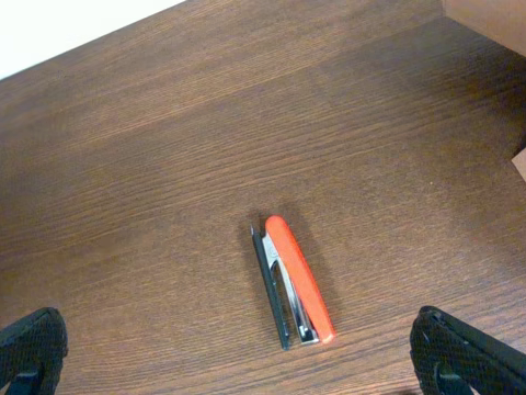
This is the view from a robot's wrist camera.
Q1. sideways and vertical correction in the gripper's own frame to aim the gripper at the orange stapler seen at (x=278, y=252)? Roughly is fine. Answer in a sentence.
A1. Aligning the claw with the orange stapler seen at (x=278, y=252) in the gripper frame takes 0.03 m right and 0.09 m down.

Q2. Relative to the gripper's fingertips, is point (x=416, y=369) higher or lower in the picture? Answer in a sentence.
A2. In the picture, point (x=416, y=369) appears lower than the gripper's fingertips.

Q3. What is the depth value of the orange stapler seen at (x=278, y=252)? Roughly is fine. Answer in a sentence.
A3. The depth at the orange stapler is 0.28 m.

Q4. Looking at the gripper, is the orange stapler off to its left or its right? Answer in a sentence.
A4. Horizontally, the orange stapler is offset from the gripper to the right.

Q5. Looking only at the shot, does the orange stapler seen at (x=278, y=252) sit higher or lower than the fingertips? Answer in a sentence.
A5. The orange stapler seen at (x=278, y=252) is higher in the shot.

